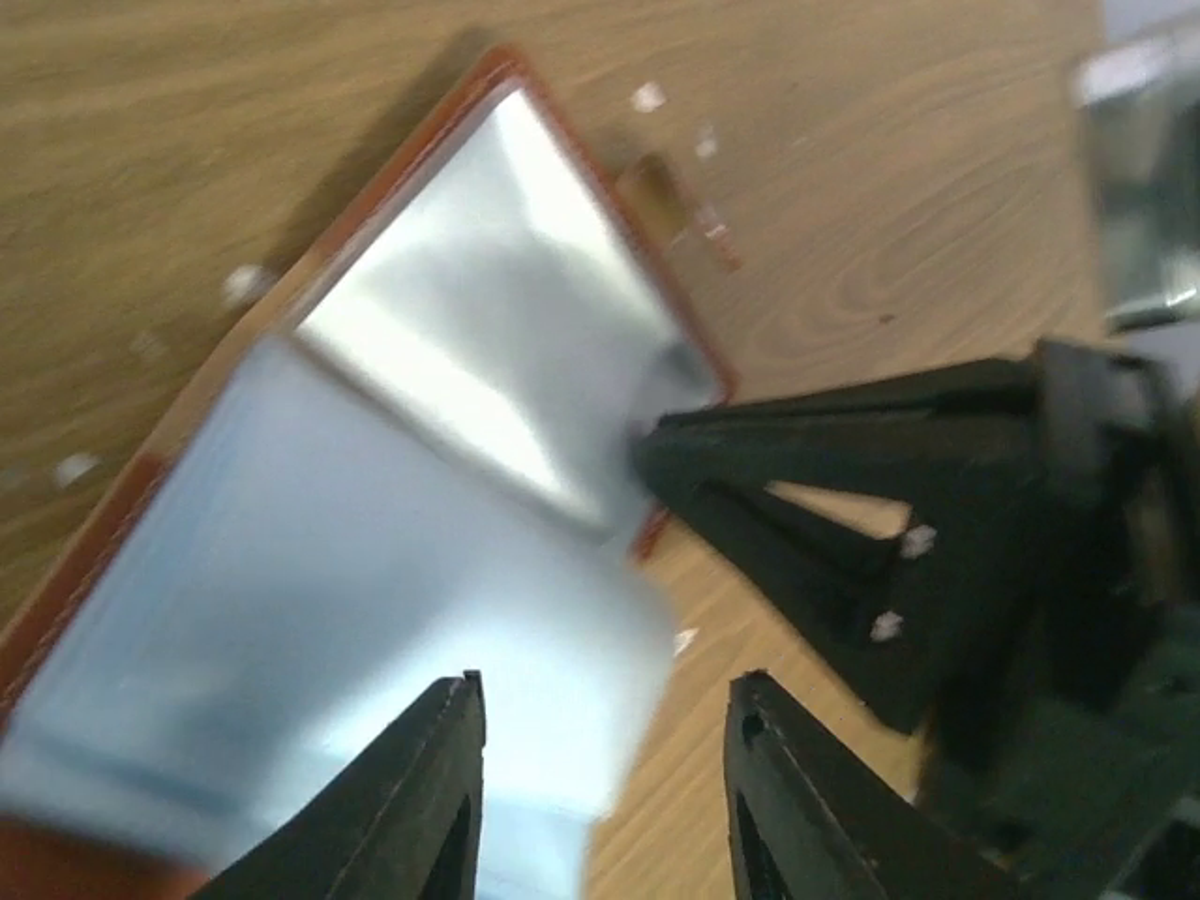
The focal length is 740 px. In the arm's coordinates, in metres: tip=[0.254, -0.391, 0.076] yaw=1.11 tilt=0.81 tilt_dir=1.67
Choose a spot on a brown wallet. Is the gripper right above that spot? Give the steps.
Brown wallet: at (47, 863)
Spot straight below the gripper: (411, 636)
Gap right in the image ≈ -0.055 m
Gap up in the image ≈ -0.020 m
Image right, in the arm's axes = (cos(yaw), sin(yaw)) = (cos(1.11), sin(1.11)) = (0.445, 0.896)
Image up, in the arm's axes = (-sin(yaw), cos(yaw)) = (-0.896, 0.445)
Move = gap right × image right + gap up × image up = -0.055 × (0.445, 0.896) + (-0.020) × (-0.896, 0.445) = (-0.007, -0.058) m
New position = tip + move = (0.254, -0.391) + (-0.007, -0.058) = (0.247, -0.449) m
Length of the move = √((-0.007)² + (-0.058)²) = 0.058 m
Lined up (within 0.02 m)? 0.058 ≥ 0.02, so no
